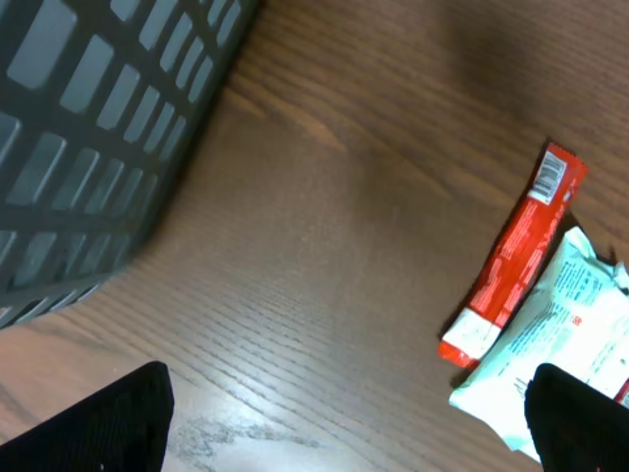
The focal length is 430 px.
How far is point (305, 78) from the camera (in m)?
0.288
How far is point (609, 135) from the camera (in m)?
0.283
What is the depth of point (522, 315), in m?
0.264
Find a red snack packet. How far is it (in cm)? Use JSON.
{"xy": [510, 269], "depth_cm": 26.8}
